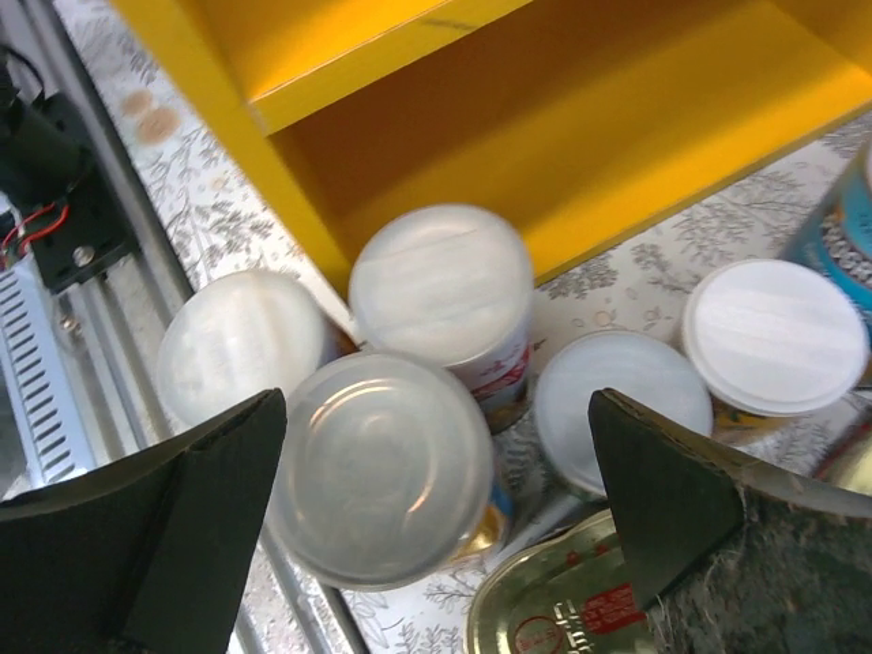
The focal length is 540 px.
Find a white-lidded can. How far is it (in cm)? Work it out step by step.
Pixel: (440, 293)
Edges: (375, 237), (529, 347)
Span in the image = √((529 − 375)² + (347 − 237)²) = 189 px
Actual span ≈ 7.2 cm
Distance from the camera = focal length × actual span / span in the image = 540 × 7.2 / 189 = 20.6 cm
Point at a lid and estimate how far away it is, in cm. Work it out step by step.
Pixel: (386, 476)
Edges: (365, 588), (405, 356)
Span in the image = √((405 − 365)² + (588 − 356)²) = 235 px
Actual span ≈ 6.2 cm
Distance from the camera = focal length × actual span / span in the image = 540 × 6.2 / 235 = 14.2 cm
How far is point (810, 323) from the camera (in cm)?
20.6
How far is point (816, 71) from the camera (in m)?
0.330
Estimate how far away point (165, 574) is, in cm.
8.5
